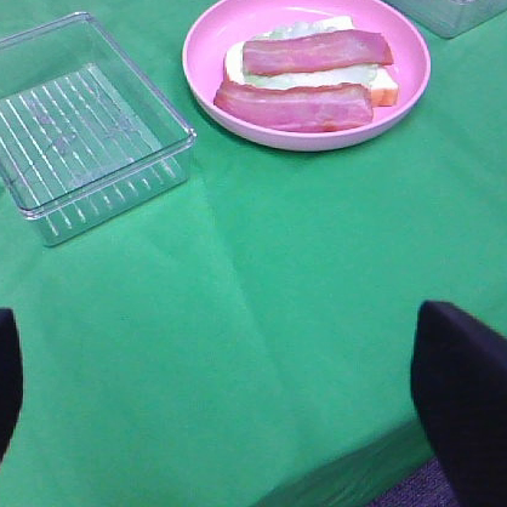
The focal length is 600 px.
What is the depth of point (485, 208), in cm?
44.3
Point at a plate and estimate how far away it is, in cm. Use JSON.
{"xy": [254, 10], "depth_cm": 57.7}
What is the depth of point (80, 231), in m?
0.433
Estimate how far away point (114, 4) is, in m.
0.620
